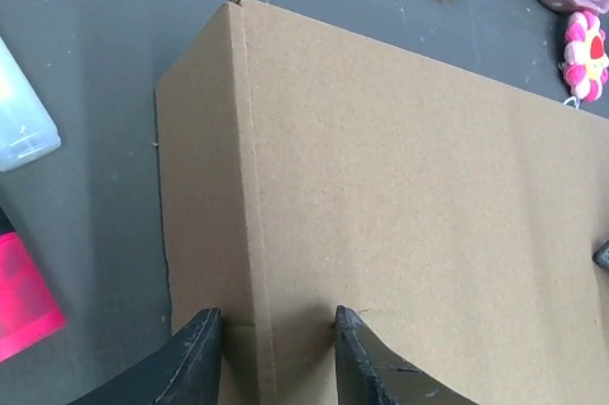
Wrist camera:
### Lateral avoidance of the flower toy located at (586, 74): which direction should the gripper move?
Left

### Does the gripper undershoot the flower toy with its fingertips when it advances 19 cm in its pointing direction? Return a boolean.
True

